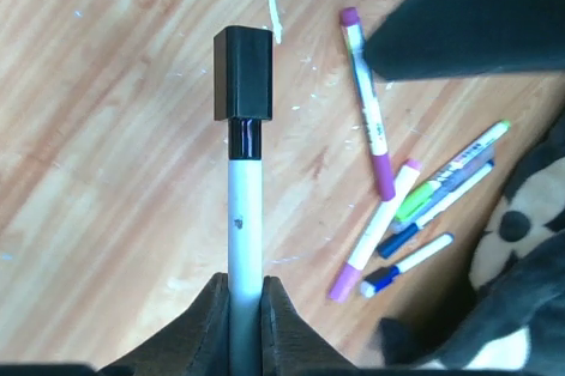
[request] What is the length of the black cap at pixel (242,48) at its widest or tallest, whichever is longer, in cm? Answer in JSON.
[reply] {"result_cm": 2.2}
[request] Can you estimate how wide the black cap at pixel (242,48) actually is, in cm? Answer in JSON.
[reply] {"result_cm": 1.5}
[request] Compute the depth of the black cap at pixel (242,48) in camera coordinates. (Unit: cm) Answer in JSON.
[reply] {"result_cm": 11.6}
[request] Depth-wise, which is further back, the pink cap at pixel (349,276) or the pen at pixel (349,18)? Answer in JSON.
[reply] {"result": "pink cap"}
